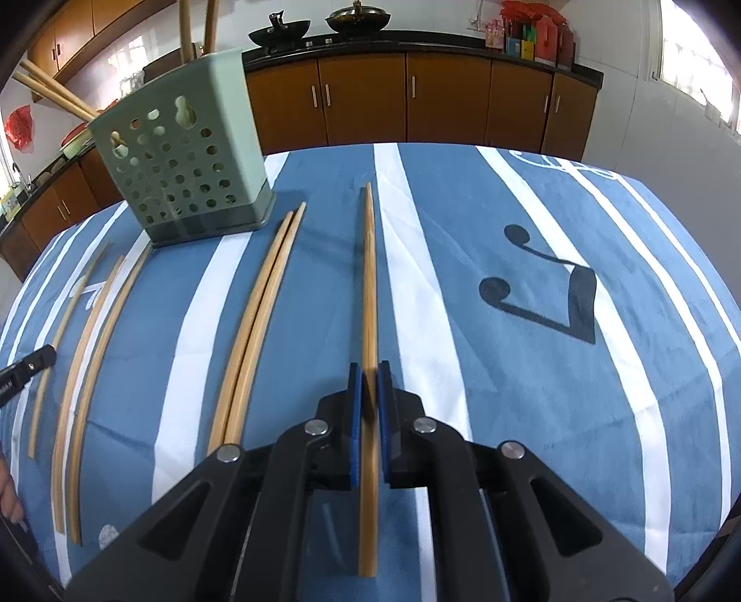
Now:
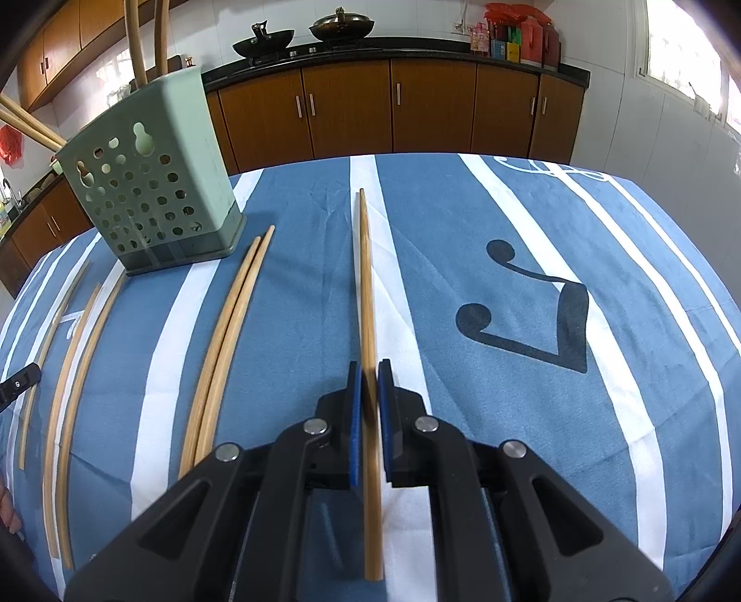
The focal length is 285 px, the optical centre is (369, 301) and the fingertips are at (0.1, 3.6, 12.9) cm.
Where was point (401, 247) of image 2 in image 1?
[427, 225]
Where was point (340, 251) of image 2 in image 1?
[370, 227]
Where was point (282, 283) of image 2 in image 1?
[316, 253]
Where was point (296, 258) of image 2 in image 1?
[328, 231]
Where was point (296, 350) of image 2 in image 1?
[333, 311]
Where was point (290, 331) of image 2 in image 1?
[327, 294]
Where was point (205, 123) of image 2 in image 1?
[244, 101]
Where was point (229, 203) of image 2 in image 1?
[262, 179]
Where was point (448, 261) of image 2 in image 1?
[470, 239]
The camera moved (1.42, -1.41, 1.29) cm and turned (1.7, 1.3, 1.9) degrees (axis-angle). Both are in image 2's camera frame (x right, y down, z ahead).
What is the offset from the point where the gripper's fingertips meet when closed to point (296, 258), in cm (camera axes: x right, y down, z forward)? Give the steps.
In image 1: (328, 231)
Lens distortion: small
With the camera's turn undone = (328, 231) rotated by (-1.7, -1.3, -1.9) degrees = (320, 241)
Parallax in x = 320 - 296 = 24 px
Pixels from centre = 320 - 369 = -49 px
Depth = (focal length × move right - pixels from centre × move ahead) / parallax = (285 × 1.42 - (-49) × 1.29) / 24 = (404.7 - (-63.21)) / 24 = 467.91 / 24 = 19.5 cm
Right of the camera ≈ -5.1 cm
Down from the camera ≈ -3.1 cm
Offset = (right, down, depth) - fingertips = (-5.1, -3.1, 19.5) - (0.1, 3.6, 12.9) = (-5.2, -6.7, 6.6) cm
Between the fingers? no
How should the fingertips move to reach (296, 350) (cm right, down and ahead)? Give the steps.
In image 1: (333, 311)
Lens distortion: too large to triangulate
Depth by eye ≈ 14.0 cm
Right of the camera = (x - centre x) × depth / focal length = (296 - 369) × 14.0 / 285 = -3.6 cm
Down from the camera = (y - centre y) × depth / focal length = (350 - 301) × 14.0 / 285 = 2.4 cm
Offset = (right, down, depth) - fingertips = (-3.6, 2.4, 14.0) - (0.1, 3.6, 12.9) = (-3.7, -1.2, 1.1) cm
Between the fingers? maybe
